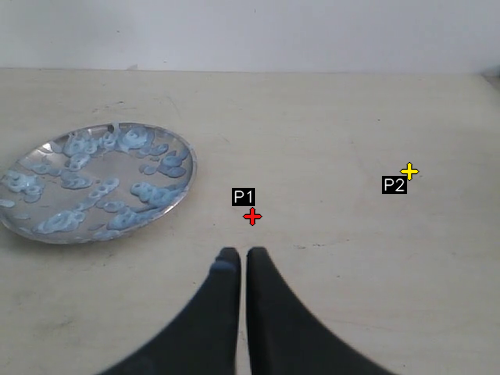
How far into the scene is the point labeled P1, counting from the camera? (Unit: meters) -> 0.371 m.
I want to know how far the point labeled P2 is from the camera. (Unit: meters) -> 0.430 m.
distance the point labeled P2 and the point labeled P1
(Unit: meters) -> 0.190 m.
